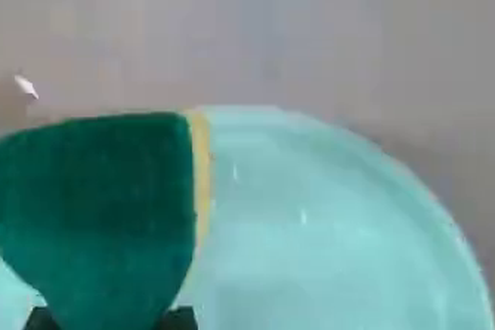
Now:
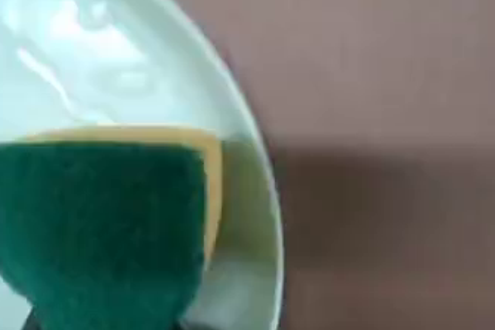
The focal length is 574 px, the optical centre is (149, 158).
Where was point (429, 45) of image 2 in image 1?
out of view
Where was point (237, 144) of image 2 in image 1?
moved
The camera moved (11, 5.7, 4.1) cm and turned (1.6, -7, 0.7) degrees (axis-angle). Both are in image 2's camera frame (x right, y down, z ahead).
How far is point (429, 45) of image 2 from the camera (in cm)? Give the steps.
Same point in image 1: out of view, so can't triangulate
Estimated depth ≈ 14.5 cm
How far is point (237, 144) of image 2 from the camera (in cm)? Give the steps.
Same point in image 1: it moved, so can't triangulate
Estimated depth ≈ 14.5 cm
